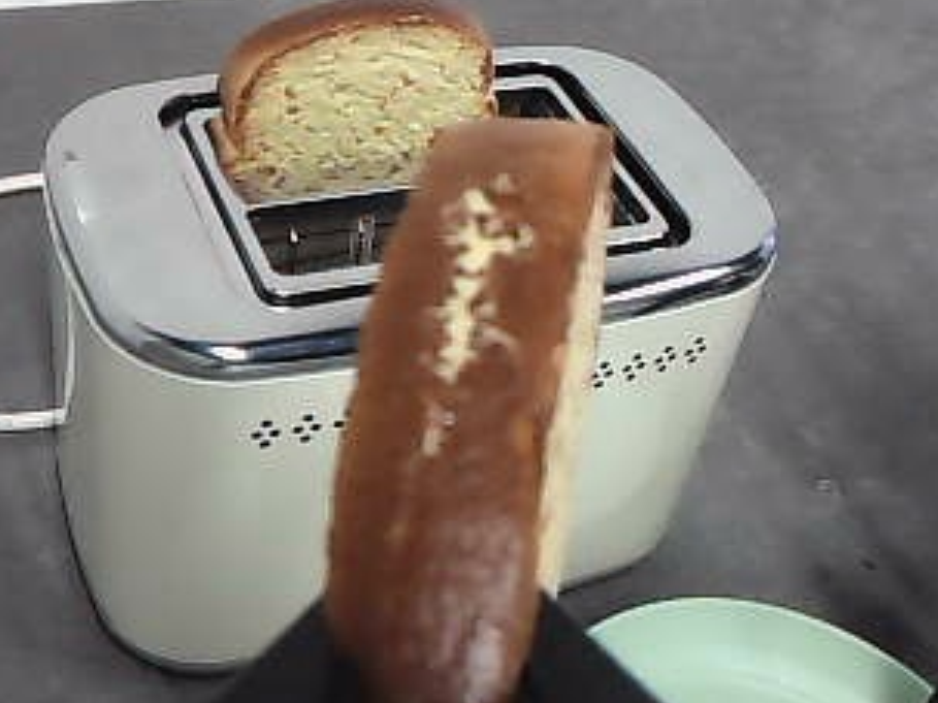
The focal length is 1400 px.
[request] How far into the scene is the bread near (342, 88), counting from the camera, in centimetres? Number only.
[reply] 48.3
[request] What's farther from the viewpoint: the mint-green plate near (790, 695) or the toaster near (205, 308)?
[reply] mint-green plate
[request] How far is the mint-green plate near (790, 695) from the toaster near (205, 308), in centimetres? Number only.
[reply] 28.9
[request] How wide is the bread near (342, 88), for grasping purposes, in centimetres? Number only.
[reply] 6.5
